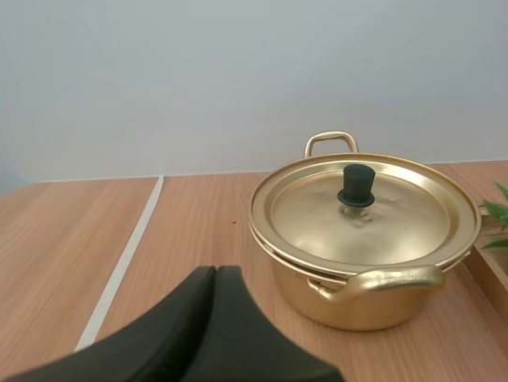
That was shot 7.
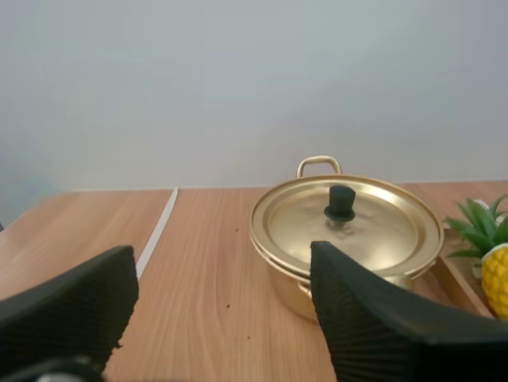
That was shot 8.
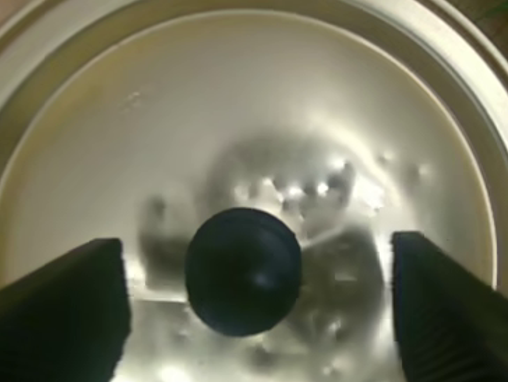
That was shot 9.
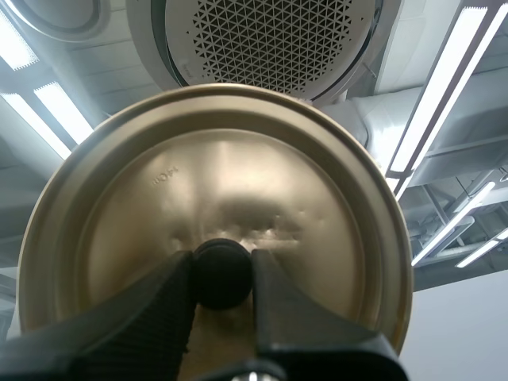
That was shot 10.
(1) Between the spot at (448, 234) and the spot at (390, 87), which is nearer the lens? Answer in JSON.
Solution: {"estimate": "spot at (390, 87)"}
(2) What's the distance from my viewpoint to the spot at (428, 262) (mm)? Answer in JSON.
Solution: {"estimate_mm": 3089}
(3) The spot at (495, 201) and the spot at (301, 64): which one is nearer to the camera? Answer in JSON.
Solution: {"estimate": "spot at (301, 64)"}
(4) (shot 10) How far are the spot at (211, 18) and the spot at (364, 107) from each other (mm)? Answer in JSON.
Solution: {"estimate_mm": 1071}
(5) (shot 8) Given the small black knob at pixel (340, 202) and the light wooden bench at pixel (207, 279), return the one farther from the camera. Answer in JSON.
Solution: {"estimate": "light wooden bench"}
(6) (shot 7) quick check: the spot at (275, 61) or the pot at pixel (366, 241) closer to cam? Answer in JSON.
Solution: {"estimate": "pot at pixel (366, 241)"}
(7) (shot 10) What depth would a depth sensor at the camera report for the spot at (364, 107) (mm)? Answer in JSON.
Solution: {"estimate_mm": 1686}
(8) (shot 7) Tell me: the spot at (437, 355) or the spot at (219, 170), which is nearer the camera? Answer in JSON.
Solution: {"estimate": "spot at (437, 355)"}
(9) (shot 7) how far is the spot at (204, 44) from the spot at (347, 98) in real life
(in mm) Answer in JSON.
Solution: {"estimate_mm": 181}
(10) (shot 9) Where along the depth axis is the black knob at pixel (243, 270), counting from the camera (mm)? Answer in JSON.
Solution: {"estimate_mm": 123}
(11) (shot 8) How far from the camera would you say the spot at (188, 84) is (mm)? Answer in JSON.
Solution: {"estimate_mm": 424}
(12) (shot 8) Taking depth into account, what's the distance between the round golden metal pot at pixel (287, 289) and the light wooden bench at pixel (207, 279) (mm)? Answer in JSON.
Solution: {"estimate_mm": 102}
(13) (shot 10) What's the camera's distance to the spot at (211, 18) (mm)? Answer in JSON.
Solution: {"estimate_mm": 889}
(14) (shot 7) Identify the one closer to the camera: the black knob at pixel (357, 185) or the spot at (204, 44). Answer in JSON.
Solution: {"estimate": "black knob at pixel (357, 185)"}
